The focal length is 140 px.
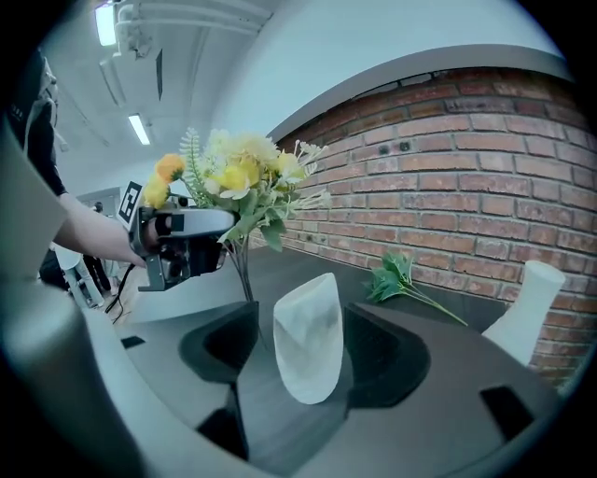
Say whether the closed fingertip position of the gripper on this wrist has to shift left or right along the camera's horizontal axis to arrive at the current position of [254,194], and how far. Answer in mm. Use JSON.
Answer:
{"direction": "left", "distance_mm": 34}

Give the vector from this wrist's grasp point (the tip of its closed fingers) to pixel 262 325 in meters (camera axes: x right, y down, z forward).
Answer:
(-0.083, 0.164, 0.198)

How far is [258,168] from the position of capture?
0.420 ft

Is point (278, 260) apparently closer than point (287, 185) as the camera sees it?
No

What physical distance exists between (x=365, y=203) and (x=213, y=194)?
1.636ft

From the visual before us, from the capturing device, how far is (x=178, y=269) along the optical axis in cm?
16.3

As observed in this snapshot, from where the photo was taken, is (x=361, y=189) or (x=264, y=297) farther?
(x=361, y=189)

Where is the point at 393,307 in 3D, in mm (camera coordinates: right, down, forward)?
(244, 185, 304)

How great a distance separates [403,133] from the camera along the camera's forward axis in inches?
13.04

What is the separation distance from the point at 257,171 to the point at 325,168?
21.81 inches

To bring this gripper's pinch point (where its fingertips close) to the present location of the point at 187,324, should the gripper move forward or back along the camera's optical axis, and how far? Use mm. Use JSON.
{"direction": "back", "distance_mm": 63}

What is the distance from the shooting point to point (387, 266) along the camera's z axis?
1.176 feet

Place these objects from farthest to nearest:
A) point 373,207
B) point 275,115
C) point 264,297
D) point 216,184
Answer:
point 275,115 → point 373,207 → point 264,297 → point 216,184

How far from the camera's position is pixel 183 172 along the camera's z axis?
0.13 meters

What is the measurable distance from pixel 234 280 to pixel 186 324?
558mm

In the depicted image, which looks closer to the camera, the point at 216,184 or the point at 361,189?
the point at 216,184

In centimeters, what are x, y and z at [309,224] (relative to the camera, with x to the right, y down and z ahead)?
(5.2, -6.3, 74.2)

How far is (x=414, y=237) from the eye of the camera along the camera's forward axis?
14.95 inches

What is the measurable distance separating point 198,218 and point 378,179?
52.3cm

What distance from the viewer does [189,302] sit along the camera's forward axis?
38.1cm

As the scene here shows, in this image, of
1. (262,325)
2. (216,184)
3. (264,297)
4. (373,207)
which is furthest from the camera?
(373,207)

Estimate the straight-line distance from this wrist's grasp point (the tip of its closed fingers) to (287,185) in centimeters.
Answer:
10.7

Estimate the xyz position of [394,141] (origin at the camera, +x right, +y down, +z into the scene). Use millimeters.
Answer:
(313, -314, 362)

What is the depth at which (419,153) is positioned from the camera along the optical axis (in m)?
0.32

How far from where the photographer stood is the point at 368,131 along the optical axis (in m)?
0.41

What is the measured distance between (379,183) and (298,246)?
0.55 meters

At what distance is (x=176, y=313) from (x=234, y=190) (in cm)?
47.4
